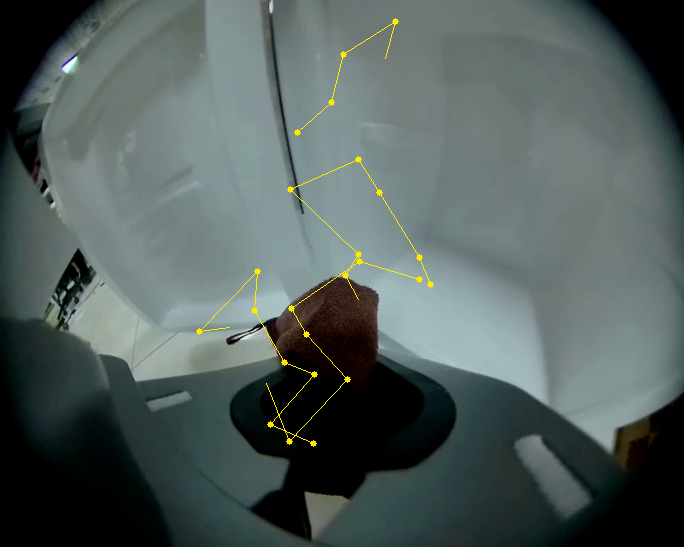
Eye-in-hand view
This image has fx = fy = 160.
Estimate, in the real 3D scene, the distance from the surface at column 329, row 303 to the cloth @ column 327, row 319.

0.9 cm.

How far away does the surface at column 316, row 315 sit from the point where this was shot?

8.4 cm.

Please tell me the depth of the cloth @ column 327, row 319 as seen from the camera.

8.2 cm.

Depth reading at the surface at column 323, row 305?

8.5 cm.

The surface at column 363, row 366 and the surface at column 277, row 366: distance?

4.5 cm.

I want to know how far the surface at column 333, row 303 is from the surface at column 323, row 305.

0.6 cm.

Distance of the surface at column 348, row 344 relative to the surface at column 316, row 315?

2.3 cm.

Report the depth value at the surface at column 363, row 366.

7.8 cm.

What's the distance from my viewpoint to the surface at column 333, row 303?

8.5 cm.

